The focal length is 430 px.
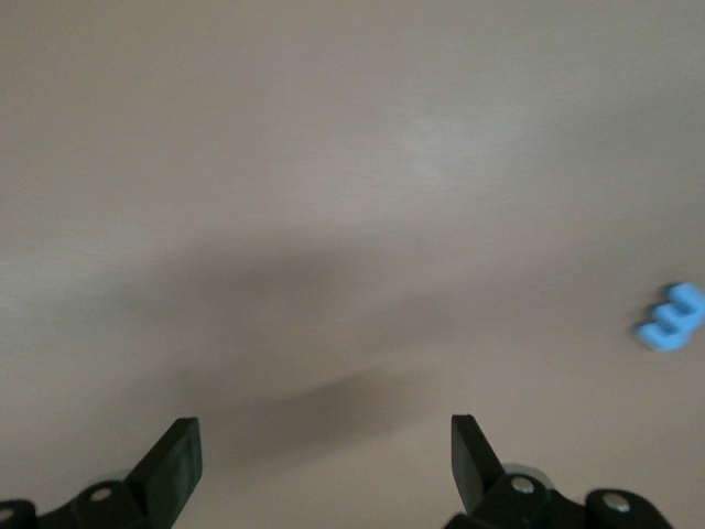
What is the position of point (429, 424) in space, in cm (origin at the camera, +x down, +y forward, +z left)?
(9.0, 24.0, -4.2)

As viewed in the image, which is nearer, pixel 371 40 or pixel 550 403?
pixel 371 40

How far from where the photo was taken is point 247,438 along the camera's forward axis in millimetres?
235

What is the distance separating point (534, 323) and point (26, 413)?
28.4 cm

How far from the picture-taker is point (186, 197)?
21.7 centimetres

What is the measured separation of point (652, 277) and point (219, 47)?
26.6 cm

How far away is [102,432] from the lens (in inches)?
9.09

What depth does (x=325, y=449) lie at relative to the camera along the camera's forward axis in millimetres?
238

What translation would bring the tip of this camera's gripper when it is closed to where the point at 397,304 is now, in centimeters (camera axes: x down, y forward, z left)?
(-3.9, 6.6, -3.3)

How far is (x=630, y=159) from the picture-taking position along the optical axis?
233 mm

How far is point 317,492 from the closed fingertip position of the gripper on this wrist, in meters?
0.105

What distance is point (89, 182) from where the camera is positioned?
0.214 meters

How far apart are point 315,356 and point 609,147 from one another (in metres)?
0.197

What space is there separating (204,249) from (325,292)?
0.067 m

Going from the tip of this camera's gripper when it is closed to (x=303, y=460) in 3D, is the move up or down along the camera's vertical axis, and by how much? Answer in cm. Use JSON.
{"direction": "down", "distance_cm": 4.9}

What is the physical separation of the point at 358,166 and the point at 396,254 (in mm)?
49

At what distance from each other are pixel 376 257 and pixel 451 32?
0.121 meters

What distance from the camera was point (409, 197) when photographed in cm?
22.3

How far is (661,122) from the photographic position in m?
0.231

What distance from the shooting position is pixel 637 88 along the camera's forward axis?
227 mm

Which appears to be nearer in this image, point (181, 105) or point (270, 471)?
point (181, 105)

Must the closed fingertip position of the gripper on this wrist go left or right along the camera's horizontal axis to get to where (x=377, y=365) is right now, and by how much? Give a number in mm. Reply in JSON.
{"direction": "right", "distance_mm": 23}

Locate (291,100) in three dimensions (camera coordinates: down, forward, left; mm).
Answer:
(-83, 214, 32)

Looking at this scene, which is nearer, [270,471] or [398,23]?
[398,23]

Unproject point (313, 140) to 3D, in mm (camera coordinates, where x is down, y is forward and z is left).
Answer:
(-64, 217, 21)
